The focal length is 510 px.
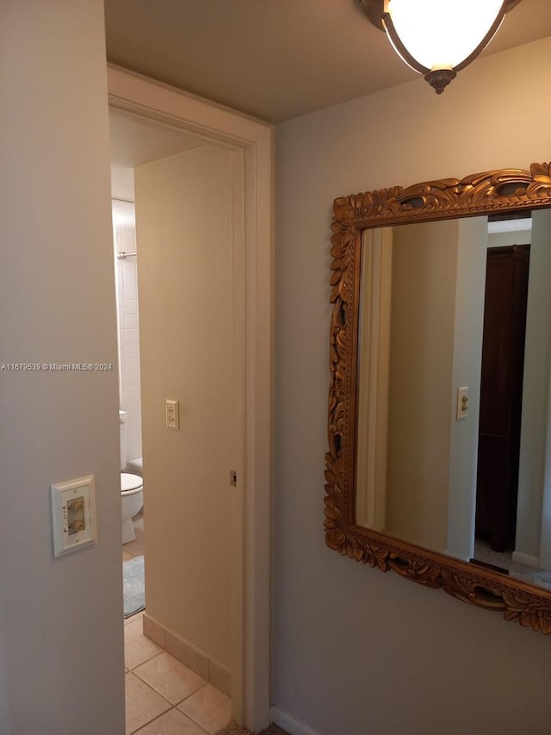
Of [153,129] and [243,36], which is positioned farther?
[153,129]

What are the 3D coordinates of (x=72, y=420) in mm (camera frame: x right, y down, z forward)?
(-388, 100, 968)

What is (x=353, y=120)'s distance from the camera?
1570mm

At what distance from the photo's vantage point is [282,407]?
6.07 ft

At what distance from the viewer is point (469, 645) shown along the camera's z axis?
4.65ft

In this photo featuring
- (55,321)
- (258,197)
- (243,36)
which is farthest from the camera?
(258,197)

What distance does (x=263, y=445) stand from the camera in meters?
1.84

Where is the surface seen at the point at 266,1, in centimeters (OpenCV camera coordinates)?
(-2, -74, 103)

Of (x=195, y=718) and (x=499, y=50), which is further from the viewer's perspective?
(x=195, y=718)

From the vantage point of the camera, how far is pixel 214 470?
211cm

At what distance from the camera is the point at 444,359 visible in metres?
1.43

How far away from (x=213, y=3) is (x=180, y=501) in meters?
1.88

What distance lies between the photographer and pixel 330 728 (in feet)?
5.86

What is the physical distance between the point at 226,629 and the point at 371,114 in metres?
2.03

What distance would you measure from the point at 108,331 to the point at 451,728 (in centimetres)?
148

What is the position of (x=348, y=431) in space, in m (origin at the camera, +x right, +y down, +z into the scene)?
(0.23, 0.20, 1.62)

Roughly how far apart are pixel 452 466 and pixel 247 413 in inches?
28.8

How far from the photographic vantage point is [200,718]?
2035 mm

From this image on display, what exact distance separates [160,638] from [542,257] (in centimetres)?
235

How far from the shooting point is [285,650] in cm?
191

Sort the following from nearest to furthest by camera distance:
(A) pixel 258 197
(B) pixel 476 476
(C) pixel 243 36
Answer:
1. (C) pixel 243 36
2. (B) pixel 476 476
3. (A) pixel 258 197

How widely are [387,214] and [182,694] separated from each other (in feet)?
6.88

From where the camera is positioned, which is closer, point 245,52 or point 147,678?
point 245,52
